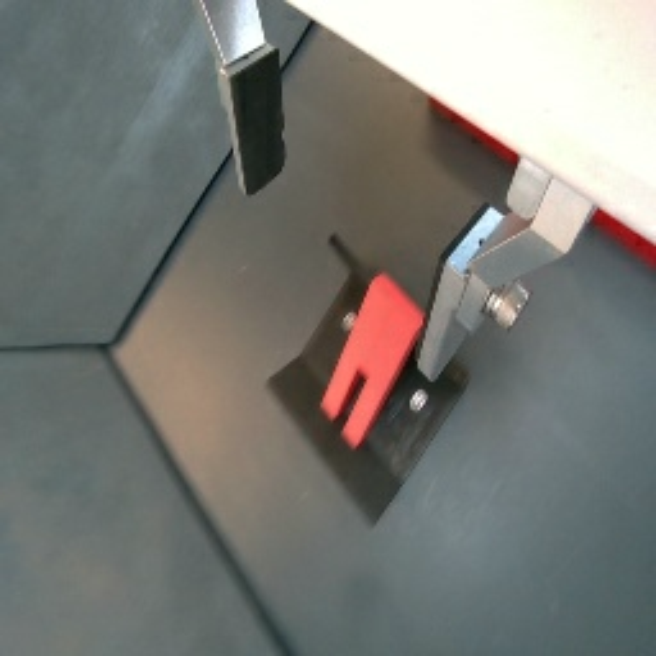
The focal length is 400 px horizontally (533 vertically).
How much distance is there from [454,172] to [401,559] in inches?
9.63

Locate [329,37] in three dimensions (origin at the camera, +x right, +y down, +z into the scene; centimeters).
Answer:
(0.9, -21.8, 39.6)

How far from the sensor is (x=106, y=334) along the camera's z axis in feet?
1.397

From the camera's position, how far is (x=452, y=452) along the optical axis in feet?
1.032

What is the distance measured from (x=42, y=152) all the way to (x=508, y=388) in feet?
1.443

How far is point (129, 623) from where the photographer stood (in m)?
0.314

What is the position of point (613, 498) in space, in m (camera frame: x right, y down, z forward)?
(0.206, 0.090, 0.277)

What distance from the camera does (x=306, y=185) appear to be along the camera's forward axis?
383 mm

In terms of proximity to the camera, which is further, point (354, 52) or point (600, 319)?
point (354, 52)

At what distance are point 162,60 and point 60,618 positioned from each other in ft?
1.209

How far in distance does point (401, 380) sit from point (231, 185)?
228mm

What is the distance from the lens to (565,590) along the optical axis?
0.280 meters

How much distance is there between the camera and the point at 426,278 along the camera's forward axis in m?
0.337

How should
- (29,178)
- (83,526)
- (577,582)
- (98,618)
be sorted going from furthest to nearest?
(29,178)
(83,526)
(98,618)
(577,582)

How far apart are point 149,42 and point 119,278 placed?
0.573 feet

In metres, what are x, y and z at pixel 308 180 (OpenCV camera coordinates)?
(-0.011, -0.106, 0.383)

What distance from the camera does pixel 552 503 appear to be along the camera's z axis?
0.947ft

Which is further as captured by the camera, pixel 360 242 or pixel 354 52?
pixel 354 52

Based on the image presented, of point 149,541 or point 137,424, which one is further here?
point 137,424

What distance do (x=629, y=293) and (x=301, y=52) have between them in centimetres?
33.1

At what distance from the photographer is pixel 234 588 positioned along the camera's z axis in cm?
34.4

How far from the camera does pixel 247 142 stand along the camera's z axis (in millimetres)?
142

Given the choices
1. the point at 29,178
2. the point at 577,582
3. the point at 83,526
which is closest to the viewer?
the point at 577,582
